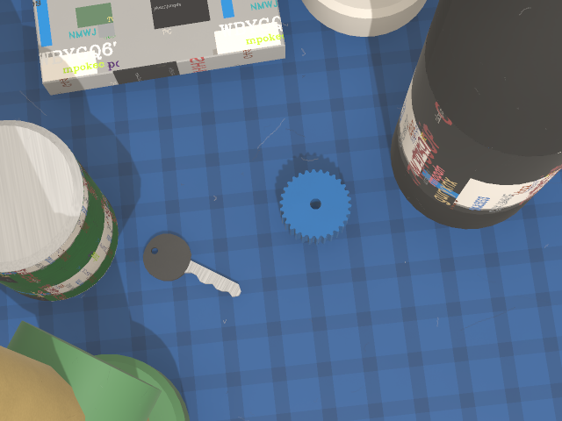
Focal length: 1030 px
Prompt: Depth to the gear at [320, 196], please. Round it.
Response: Roughly 57 centimeters.

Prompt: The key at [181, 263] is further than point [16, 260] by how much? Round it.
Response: Roughly 11 centimeters.

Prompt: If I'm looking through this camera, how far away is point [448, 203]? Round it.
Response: Roughly 54 centimeters.

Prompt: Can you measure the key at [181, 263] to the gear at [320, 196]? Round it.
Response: Roughly 9 centimeters.

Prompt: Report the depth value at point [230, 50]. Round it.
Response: Roughly 59 centimeters.

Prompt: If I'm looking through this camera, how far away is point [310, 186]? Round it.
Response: Roughly 58 centimeters.

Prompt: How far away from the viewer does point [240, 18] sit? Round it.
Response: Roughly 59 centimeters.

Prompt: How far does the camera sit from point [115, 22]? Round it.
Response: Roughly 59 centimeters.

